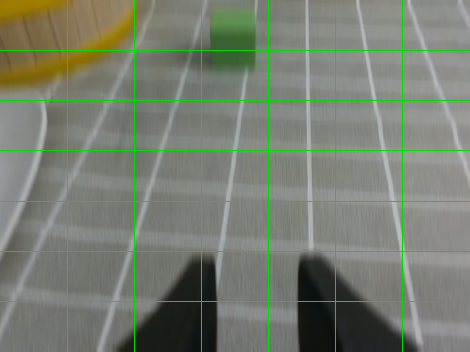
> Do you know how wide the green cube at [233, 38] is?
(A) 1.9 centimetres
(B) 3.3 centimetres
(B)
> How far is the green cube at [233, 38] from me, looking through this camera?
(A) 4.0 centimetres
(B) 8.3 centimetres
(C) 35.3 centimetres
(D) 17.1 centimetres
(C)
